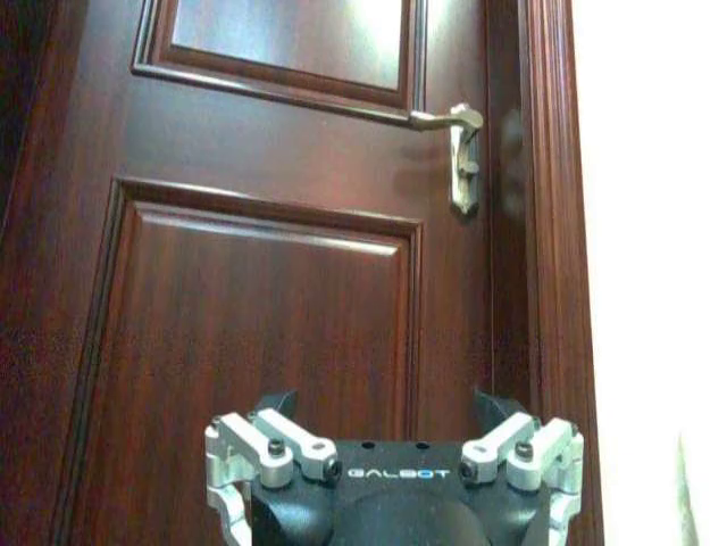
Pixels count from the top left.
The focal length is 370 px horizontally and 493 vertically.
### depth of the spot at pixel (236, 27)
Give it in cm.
Close to 59.0 centimetres.

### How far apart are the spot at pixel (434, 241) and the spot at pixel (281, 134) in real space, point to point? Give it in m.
The distance is about 0.268 metres.

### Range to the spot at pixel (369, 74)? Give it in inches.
That's 24.2 inches.

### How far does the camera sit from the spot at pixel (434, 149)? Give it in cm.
Roughly 61.1 centimetres.

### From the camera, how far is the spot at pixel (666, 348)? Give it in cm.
The depth is 50.6 centimetres.

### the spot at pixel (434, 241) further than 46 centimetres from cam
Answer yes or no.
Yes

